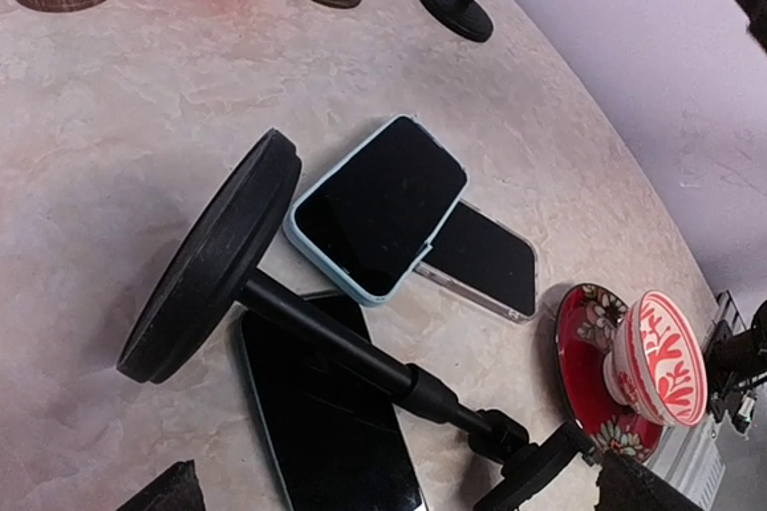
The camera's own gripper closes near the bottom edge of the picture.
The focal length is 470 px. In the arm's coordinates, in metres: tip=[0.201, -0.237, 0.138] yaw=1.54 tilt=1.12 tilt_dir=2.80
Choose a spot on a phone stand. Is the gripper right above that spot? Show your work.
Phone stand: pixel (212, 274)
Spot straight below the gripper: (252, 503)
Gap right in the image ≈ -0.043 m
Gap up in the image ≈ 0.058 m
Image right, in the arm's axes = (cos(yaw), sin(yaw)) = (cos(1.54), sin(1.54)) = (0.031, 1.000)
Image up, in the arm's axes = (-sin(yaw), cos(yaw)) = (-1.000, 0.031)
Move = gap right * image right + gap up * image up = -0.043 * (0.031, 1.000) + 0.058 * (-1.000, 0.031) = (-0.059, -0.041) m
Target = tip + move = (0.201, -0.237) + (-0.059, -0.041) = (0.142, -0.278) m
Distance to move = sqrt((-0.059)^2 + (-0.041)^2) = 0.072 m
Lined up (within 0.02 m)? 0.072 >= 0.02, so no
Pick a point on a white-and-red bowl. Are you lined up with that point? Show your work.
White-and-red bowl: pixel (664, 340)
Spot straight below the gripper: (252, 503)
Gap right in the image ≈ 0.330 m
Gap up in the image ≈ 0.124 m
Image right, in the arm's axes = (cos(yaw), sin(yaw)) = (cos(1.54), sin(1.54)) = (0.031, 1.000)
Image up, in the arm's axes = (-sin(yaw), cos(yaw)) = (-1.000, 0.031)
Move = gap right * image right + gap up * image up = 0.330 * (0.031, 1.000) + 0.124 * (-1.000, 0.031) = (-0.114, 0.334) m
Target = tip + move = (0.201, -0.237) + (-0.114, 0.334) = (0.087, 0.097) m
Distance to move = sqrt((-0.114)^2 + 0.334^2) = 0.353 m
Lined up (within 0.02 m)? 0.353 >= 0.02, so no
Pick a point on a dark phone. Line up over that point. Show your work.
Dark phone: pixel (475, 251)
Spot straight below the gripper: (252, 503)
Gap right in the image ≈ 0.139 m
Gap up in the image ≈ 0.174 m
Image right, in the arm's axes = (cos(yaw), sin(yaw)) = (cos(1.54), sin(1.54)) = (0.031, 1.000)
Image up, in the arm's axes = (-sin(yaw), cos(yaw)) = (-1.000, 0.031)
Move = gap right * image right + gap up * image up = 0.139 * (0.031, 1.000) + 0.174 * (-1.000, 0.031) = (-0.170, 0.144) m
Target = tip + move = (0.201, -0.237) + (-0.170, 0.144) = (0.031, -0.093) m
Distance to move = sqrt((-0.170)^2 + 0.144^2) = 0.223 m
Lined up already (within 0.02 m)? 0.223 >= 0.02, so no
